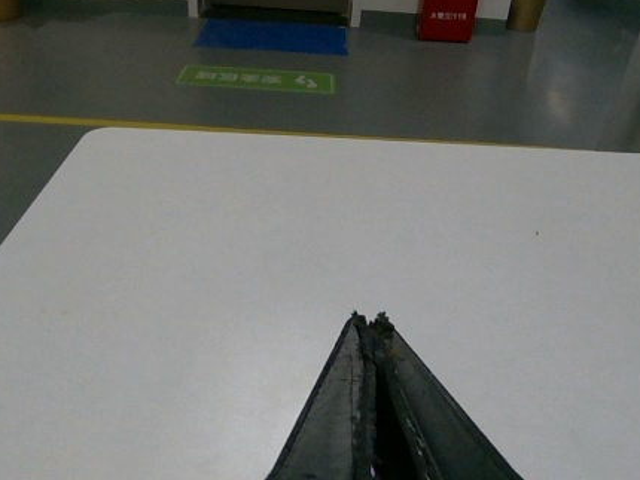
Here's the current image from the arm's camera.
From the white table at (200,281) to the spot at (570,308) it is 0.290 metres.
Depth-wise, the spot at (201,201) exceeds the white table at (200,281) by 0.104 metres.
In terms of distance to the camera, between the spot at (246,223) and the spot at (570,308) the larger belongs to the spot at (246,223).
Looking at the spot at (271,294) and the spot at (344,445), the one further back is the spot at (271,294).
The spot at (344,445) lies at a distance from the spot at (27,345) of about 0.380 metres.
The vector from the spot at (274,330) to the spot at (201,201) has a length of 0.195 metres.
A straight line from the spot at (271,294) to the spot at (246,223) would be 0.106 metres long.
